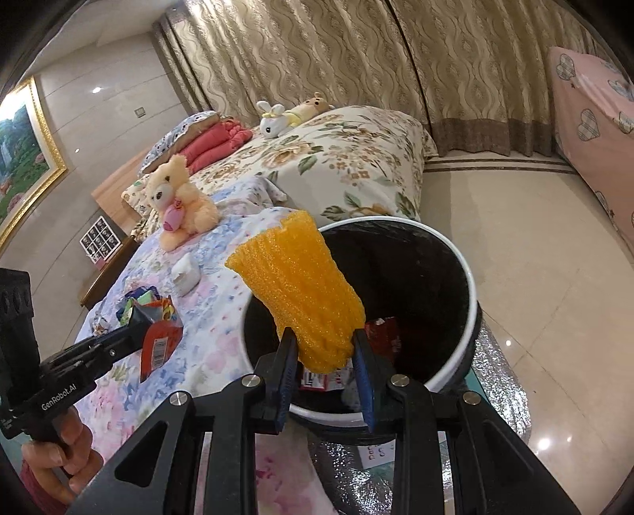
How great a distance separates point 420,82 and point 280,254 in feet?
5.303

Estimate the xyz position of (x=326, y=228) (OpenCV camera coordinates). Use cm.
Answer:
(0.5, -4.8, 26.4)

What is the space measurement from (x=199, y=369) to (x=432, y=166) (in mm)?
1547

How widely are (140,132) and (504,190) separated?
2531mm

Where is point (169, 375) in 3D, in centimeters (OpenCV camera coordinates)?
(-19.1, 12.9, 24.2)

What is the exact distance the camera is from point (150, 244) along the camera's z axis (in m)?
0.707

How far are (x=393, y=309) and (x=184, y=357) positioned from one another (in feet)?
0.903

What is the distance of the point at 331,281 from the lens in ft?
0.377

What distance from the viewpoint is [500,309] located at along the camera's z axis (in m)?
0.594

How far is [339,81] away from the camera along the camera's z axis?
1216 mm

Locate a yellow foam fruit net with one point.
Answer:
(301, 293)

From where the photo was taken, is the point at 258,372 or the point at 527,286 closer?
the point at 258,372

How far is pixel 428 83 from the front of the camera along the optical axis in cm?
105.1

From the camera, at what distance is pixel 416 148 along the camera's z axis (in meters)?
0.980

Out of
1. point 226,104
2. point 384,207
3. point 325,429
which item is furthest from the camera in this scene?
point 226,104

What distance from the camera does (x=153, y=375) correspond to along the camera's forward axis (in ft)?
0.824

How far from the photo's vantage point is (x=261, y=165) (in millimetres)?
707
